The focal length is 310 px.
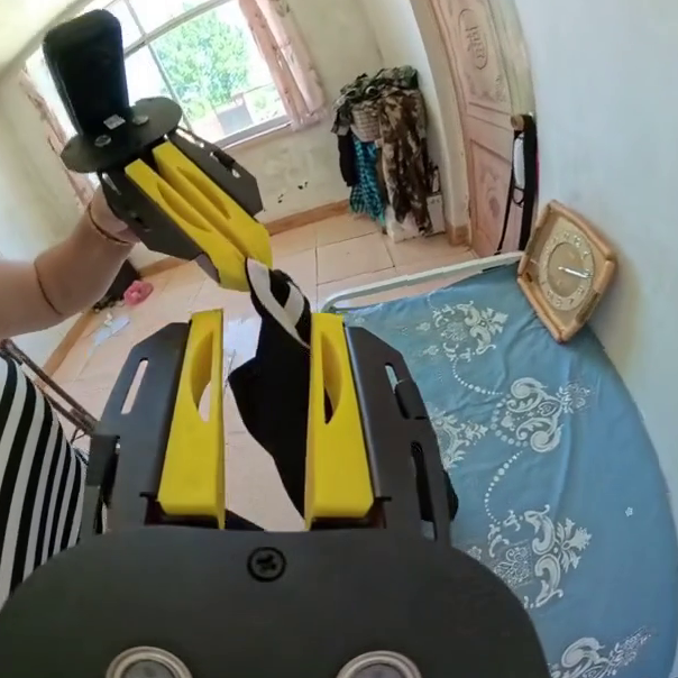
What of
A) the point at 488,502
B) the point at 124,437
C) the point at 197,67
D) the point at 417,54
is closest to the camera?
the point at 124,437

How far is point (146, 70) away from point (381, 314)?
10.495ft

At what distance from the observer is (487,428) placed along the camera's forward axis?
0.78m

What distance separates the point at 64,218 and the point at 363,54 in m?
3.64

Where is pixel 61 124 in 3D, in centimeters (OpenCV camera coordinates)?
(-271.7, -225.2, 186.1)

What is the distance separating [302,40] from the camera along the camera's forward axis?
1.84 meters

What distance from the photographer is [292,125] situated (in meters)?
2.29

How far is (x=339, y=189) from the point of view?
2.79 metres

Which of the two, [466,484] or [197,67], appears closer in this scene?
[466,484]

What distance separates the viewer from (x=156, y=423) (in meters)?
0.07

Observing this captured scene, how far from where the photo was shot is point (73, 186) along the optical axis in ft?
7.46

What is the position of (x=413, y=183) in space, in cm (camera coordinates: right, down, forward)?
(53.9, -101.4, 195.5)

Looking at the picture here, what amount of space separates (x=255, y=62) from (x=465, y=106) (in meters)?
1.92

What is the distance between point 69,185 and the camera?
90.84 inches

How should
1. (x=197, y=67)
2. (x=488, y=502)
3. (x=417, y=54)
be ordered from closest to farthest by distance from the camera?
(x=488, y=502)
(x=417, y=54)
(x=197, y=67)

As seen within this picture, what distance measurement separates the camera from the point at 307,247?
2.69 m

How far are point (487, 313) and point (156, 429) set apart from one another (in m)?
1.11

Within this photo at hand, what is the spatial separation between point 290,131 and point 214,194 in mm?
2864

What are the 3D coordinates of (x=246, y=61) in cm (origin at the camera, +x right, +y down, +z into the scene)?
(-66.4, -244.8, 201.7)

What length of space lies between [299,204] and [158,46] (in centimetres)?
213.9

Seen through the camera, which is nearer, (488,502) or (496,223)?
(488,502)

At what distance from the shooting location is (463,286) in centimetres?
113.5

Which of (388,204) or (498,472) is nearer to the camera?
(498,472)
